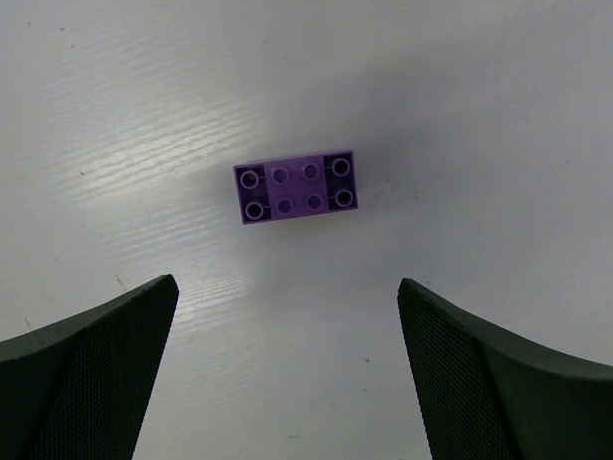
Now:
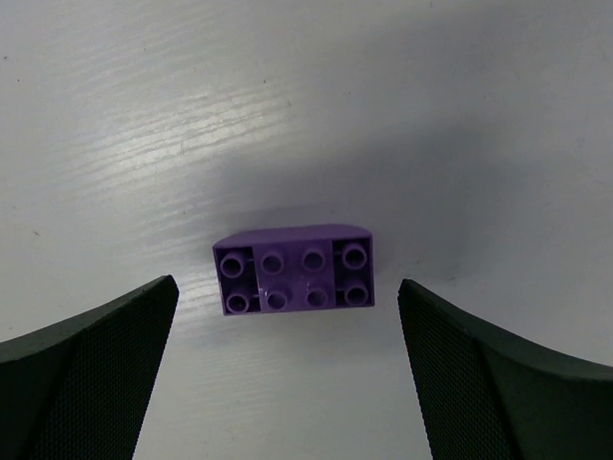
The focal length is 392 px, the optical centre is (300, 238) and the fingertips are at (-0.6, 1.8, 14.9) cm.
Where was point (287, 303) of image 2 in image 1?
[292, 207]
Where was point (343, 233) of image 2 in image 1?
[331, 151]
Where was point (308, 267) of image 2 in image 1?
[307, 176]
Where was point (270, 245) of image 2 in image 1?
[277, 162]
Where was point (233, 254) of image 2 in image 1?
[249, 170]
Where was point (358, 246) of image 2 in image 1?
[344, 159]
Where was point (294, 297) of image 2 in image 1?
[297, 202]
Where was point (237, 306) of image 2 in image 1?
[253, 214]
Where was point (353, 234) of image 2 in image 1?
[339, 151]
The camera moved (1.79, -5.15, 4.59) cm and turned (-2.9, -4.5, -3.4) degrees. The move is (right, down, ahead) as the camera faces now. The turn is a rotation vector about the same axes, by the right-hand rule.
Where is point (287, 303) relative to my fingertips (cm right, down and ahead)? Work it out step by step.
Same point in image 1: (292, 207)
Lens distortion: small
Corrected for the turn = (292, 207) rotated by (2.9, 4.5, 3.4) degrees = (325, 187)
Disparity in y = 187 - 303 = -116 px
Pixels from centre = 187 - 238 = -51 px
Depth = (focal length × move down - pixels from centre × move ahead) / disparity = (392 × (-5.15) - (-51) × 4.59) / (-116) = (-2018.8 - (-234.09)) / (-116) = -1784.71 / (-116) = 15.4 cm
Right of the camera = (x - centre x) × depth / focal length = (287 - 300) × 15.4 / 392 = -0.5 cm
Down from the camera = (y - centre y) × depth / focal length = (303 - 238) × 15.4 / 392 = 2.6 cm
Offset = (right, down, depth) - fingertips = (-0.5, 2.6, 15.4) - (-0.6, 1.8, 14.9) = (0.1, 0.8, 0.5) cm
Between the fingers? yes
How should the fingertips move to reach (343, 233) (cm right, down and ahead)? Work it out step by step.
Same point in image 1: (331, 151)
Lens distortion: small
Corrected for the turn = (331, 151) rotated by (2.9, 4.5, 3.4) degrees = (369, 132)
Disparity in y = 132 - 233 = -101 px
Pixels from centre = 132 - 238 = -106 px
Depth = (focal length × move down - pixels from centre × move ahead) / disparity = (392 × (-5.15) - (-106) × 4.59) / (-101) = (-2018.8 - (-486.54)) / (-101) = -1532.26 / (-101) = 15.2 cm
Right of the camera = (x - centre x) × depth / focal length = (343 - 300) × 15.2 / 392 = 1.7 cm
Down from the camera = (y - centre y) × depth / focal length = (233 - 238) × 15.2 / 392 = -0.2 cm
Offset = (right, down, depth) - fingertips = (1.7, -0.2, 15.2) - (-0.6, 1.8, 14.9) = (2.3, -2.0, 0.3) cm
Between the fingers? no
